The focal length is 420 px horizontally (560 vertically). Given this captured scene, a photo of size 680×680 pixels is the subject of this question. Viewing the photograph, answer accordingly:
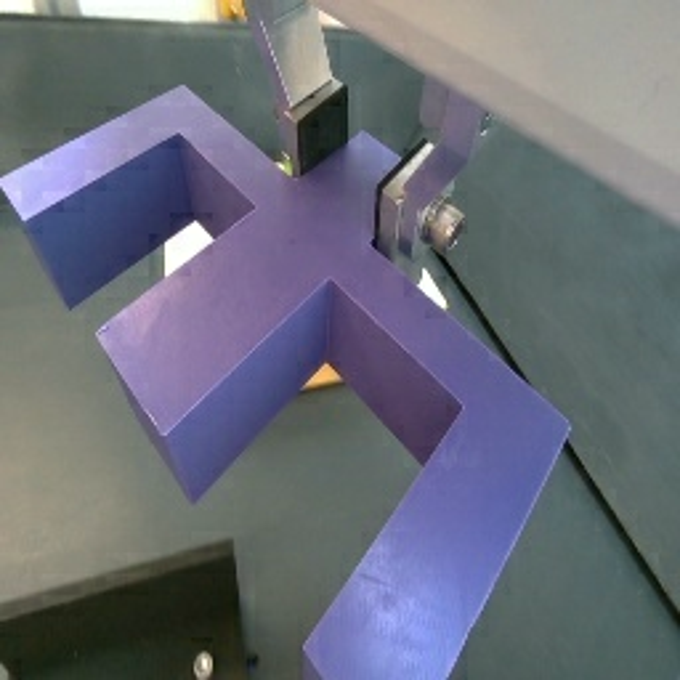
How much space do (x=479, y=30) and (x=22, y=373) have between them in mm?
399

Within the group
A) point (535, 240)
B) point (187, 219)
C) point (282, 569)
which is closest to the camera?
point (187, 219)

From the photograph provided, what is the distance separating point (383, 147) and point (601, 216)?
334mm

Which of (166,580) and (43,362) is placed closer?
(166,580)

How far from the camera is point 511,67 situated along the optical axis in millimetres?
69

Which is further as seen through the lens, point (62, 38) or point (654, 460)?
point (62, 38)

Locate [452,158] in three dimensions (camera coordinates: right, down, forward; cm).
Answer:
(3.2, -3.6, 11.0)

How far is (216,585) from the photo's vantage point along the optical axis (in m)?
0.230

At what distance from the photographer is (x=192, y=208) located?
0.159m

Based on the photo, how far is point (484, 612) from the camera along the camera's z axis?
0.864 ft

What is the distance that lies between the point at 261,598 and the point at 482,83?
25.0 cm

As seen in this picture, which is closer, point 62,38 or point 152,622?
point 152,622

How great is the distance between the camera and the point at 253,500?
0.968 ft

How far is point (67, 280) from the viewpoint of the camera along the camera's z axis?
13.6cm

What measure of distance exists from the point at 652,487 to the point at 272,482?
0.901 ft

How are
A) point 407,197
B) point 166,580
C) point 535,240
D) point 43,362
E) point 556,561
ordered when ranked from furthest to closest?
point 535,240
point 43,362
point 556,561
point 166,580
point 407,197

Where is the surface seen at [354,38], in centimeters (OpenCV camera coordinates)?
(2.8, -29.2, 53.3)

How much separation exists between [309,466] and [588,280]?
27.8cm

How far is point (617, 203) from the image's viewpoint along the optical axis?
374 mm

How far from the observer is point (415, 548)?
0.081m

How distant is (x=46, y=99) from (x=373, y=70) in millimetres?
394

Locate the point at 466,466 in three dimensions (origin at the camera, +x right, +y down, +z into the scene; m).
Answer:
(0.029, 0.021, 0.090)

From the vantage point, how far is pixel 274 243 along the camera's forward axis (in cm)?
11.8
